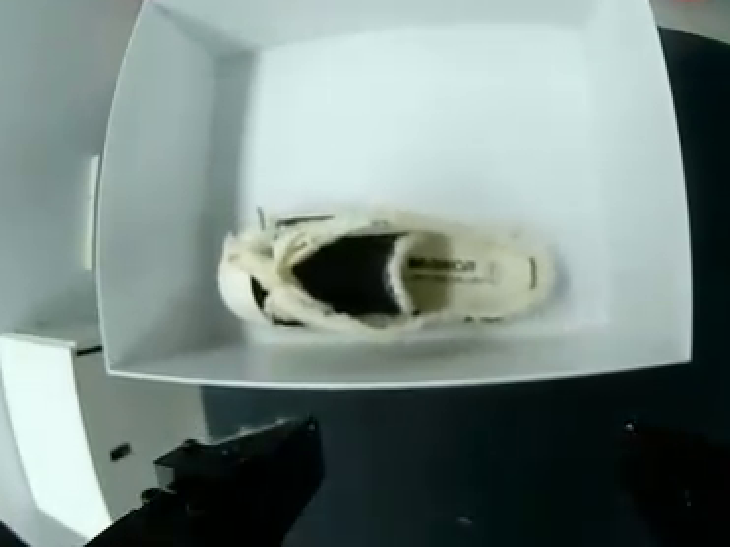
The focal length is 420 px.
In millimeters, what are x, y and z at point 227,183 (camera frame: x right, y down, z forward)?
(-138, -85, 387)

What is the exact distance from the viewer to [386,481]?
351 millimetres

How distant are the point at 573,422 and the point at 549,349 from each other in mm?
113

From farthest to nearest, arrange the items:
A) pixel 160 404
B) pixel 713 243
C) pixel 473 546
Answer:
1. pixel 160 404
2. pixel 473 546
3. pixel 713 243

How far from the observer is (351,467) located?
35.8 cm

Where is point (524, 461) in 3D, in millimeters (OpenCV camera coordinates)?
(133, 168, 321)

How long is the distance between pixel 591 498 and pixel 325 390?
268 millimetres

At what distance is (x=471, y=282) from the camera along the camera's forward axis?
1.015ft

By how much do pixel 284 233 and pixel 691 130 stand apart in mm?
373

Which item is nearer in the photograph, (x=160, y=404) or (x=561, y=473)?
(x=561, y=473)

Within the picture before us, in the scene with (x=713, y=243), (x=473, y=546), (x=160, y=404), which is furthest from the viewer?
(x=160, y=404)

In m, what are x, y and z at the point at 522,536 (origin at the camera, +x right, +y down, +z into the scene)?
(0.136, 0.254, 0.320)

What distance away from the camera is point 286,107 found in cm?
37.2

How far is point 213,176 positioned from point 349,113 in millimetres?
149

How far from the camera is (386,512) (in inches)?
13.82

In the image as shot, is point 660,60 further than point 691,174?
No

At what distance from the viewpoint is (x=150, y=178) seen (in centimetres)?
31.1

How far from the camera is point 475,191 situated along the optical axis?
329 millimetres

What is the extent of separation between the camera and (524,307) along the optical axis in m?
0.289

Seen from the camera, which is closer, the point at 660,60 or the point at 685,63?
the point at 660,60

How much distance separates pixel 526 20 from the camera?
31.2 centimetres

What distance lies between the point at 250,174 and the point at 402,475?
310 millimetres

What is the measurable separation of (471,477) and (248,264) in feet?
0.853
